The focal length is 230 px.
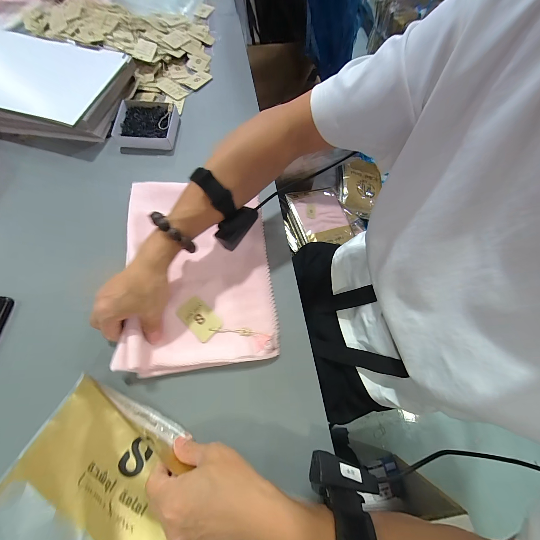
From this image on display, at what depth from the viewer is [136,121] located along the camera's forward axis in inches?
17.93

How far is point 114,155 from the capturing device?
44.4 cm

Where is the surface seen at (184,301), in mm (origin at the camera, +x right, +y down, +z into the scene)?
(-129, 48, 342)

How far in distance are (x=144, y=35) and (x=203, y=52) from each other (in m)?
0.13

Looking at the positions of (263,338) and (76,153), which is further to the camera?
(76,153)

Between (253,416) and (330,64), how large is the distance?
1.34 m

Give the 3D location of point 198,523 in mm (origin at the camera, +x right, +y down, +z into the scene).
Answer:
(-66, 234, 210)

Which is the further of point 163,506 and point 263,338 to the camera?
point 263,338

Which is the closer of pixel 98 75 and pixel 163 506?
pixel 163 506

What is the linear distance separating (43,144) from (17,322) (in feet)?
1.14

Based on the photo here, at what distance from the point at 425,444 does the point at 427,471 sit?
10.2 cm

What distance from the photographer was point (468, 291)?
252 mm

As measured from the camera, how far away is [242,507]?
21.2cm

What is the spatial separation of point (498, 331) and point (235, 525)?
0.31 m

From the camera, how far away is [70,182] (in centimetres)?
41.6

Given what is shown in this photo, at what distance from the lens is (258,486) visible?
0.22 m

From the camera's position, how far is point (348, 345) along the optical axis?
0.44 m

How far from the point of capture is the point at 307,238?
913 mm

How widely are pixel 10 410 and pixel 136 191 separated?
0.35 metres

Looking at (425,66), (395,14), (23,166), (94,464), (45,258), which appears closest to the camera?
(425,66)

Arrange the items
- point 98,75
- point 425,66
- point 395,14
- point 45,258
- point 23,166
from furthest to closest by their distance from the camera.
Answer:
1. point 395,14
2. point 98,75
3. point 23,166
4. point 45,258
5. point 425,66

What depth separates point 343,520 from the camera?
0.21 meters

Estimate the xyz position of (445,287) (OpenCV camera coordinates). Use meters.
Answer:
(0.209, 0.020, 0.271)
